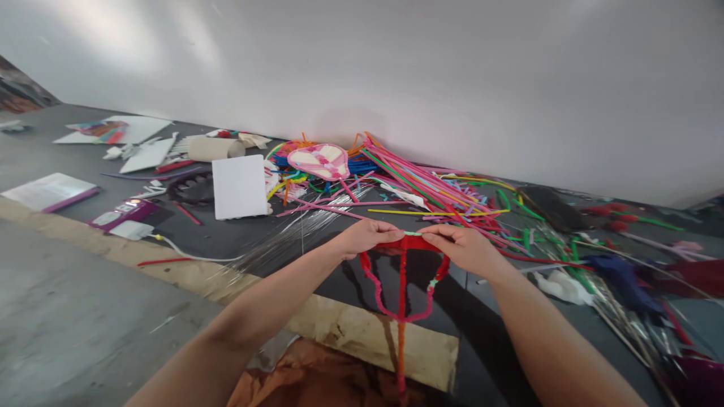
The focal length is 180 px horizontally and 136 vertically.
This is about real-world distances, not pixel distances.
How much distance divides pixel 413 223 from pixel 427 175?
0.540 feet

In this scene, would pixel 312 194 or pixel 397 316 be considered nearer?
pixel 397 316

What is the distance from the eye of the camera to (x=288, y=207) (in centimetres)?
42.5

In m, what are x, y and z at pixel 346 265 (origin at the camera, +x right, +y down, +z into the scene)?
(-0.014, 0.148, 0.331)

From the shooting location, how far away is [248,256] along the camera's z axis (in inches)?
13.33

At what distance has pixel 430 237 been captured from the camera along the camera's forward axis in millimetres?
283

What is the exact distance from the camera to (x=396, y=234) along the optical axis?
290 mm

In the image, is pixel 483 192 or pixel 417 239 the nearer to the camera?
pixel 417 239

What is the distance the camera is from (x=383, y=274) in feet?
1.050

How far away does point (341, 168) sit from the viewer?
458 mm

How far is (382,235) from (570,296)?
32.6 cm

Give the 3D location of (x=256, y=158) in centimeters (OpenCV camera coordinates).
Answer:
(-21.1, -13.5, 38.7)

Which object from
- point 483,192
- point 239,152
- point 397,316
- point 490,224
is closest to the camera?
point 397,316

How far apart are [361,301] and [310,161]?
0.411 metres

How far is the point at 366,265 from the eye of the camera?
288 millimetres

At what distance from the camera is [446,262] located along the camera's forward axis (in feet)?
0.921

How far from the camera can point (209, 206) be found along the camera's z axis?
1.358ft

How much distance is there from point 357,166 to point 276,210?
0.252 metres

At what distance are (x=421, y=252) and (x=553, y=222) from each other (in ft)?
1.099

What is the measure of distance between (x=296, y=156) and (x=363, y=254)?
0.356 meters

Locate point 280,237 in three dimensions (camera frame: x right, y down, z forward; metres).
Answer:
(-0.149, 0.086, 0.362)

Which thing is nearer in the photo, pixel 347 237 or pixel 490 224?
pixel 347 237

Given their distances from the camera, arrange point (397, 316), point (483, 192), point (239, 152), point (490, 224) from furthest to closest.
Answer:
point (239, 152), point (483, 192), point (490, 224), point (397, 316)
